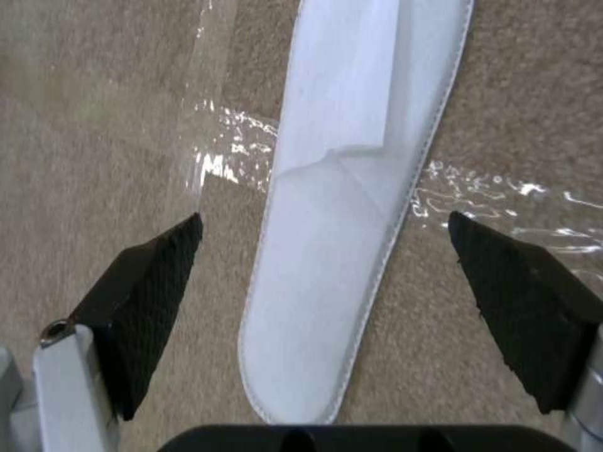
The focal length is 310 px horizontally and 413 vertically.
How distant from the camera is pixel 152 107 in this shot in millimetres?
282

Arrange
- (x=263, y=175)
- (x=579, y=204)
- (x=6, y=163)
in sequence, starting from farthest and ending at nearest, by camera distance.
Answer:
(x=6, y=163)
(x=263, y=175)
(x=579, y=204)

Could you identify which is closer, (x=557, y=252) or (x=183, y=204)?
(x=557, y=252)

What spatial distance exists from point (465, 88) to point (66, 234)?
399 millimetres

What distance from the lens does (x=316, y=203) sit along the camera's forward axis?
0.658ft

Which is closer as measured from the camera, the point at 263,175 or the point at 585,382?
the point at 585,382

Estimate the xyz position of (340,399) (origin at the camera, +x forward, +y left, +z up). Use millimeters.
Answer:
(190, -23, -82)

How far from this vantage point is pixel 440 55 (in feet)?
0.56

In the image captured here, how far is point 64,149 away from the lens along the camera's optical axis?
0.35 metres

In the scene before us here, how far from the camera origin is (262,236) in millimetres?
219

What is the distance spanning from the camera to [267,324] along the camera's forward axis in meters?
0.21

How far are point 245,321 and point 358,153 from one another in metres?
0.12

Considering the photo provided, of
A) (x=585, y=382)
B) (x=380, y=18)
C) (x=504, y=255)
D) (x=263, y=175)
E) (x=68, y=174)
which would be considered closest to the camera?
(x=585, y=382)

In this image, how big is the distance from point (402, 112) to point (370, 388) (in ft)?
0.41

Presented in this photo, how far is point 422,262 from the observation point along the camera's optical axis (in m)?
0.17

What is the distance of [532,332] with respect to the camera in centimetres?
8.1

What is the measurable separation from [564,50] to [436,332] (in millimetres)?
122

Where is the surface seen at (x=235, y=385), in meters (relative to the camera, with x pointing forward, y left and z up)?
(0.227, 0.051, -0.090)

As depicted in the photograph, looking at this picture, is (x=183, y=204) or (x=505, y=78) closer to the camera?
(x=505, y=78)

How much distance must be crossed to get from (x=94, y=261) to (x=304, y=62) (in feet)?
0.87

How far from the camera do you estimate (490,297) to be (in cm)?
9.7

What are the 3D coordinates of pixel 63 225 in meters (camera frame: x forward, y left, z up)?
(0.344, 0.273, 0.000)

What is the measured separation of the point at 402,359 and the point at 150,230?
22.8 centimetres
